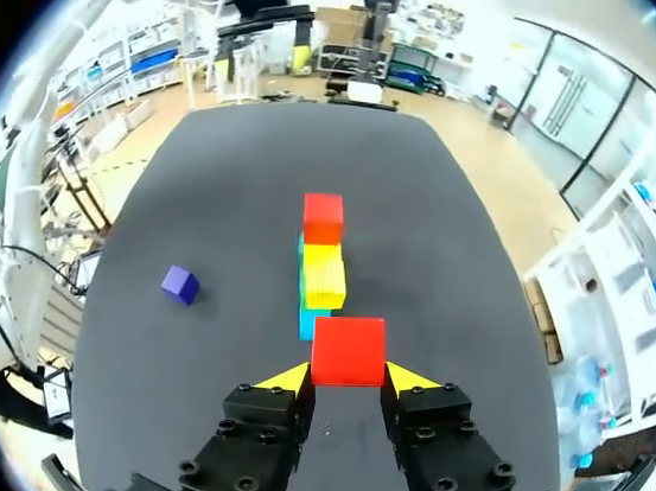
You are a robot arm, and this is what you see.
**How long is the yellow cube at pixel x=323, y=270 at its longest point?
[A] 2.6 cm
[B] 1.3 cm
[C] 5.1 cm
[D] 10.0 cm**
[C] 5.1 cm

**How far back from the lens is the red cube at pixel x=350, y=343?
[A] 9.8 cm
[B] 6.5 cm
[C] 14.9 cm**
[A] 9.8 cm

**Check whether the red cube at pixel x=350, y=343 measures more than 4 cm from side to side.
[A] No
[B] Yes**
[A] No

